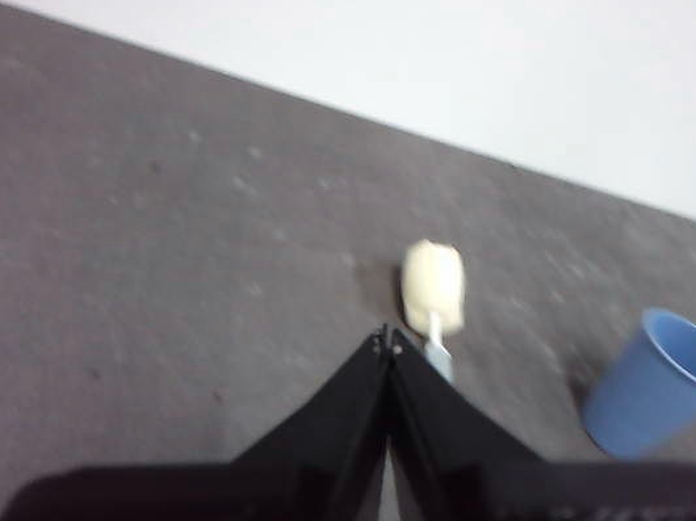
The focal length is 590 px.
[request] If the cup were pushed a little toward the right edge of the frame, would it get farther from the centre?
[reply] yes
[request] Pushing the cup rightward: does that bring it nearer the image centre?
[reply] no
